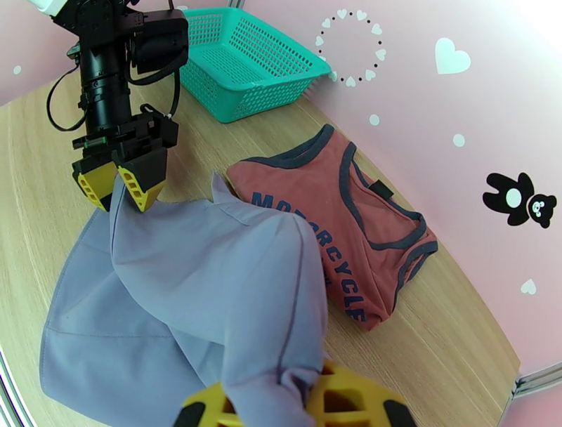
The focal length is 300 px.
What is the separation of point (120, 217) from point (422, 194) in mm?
498

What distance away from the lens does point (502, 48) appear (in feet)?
0.972

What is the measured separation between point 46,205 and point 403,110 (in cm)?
59.8

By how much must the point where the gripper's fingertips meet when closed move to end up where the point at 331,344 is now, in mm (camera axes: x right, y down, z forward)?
(50, 103, 251)

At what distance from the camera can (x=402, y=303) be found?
1.353ft

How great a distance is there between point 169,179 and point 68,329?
24.5 cm

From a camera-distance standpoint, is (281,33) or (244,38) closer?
(281,33)

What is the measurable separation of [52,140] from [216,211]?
12.63 inches

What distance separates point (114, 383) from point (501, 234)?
23.98 inches

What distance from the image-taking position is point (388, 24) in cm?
42.1

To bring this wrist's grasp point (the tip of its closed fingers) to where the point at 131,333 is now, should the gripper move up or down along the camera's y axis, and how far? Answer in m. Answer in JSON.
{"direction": "down", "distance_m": 0.070}

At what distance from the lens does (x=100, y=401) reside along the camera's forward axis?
209 mm

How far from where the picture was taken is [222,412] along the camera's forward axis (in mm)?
57

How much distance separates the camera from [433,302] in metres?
0.434

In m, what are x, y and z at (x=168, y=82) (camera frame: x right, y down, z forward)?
(-0.239, -0.272, 0.496)

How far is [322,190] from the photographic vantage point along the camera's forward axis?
43.9 cm

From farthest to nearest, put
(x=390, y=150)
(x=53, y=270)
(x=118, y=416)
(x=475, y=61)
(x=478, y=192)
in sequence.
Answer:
(x=390, y=150) > (x=478, y=192) > (x=475, y=61) > (x=53, y=270) > (x=118, y=416)

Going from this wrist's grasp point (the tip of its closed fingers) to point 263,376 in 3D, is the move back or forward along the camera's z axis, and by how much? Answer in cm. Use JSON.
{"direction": "back", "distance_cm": 2.1}

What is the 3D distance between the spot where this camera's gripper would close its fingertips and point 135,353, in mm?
246

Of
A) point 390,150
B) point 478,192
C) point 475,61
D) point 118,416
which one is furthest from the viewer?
point 390,150

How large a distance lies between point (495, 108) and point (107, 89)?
52.6 cm

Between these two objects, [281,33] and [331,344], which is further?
[281,33]

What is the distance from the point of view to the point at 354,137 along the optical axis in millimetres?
583

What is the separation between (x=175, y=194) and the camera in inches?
14.77

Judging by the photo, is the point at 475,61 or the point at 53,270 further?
the point at 475,61

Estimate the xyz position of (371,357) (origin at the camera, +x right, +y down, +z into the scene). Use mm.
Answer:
(107, 179, 347)

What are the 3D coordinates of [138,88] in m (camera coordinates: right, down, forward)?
(-0.288, -0.251, 0.463)
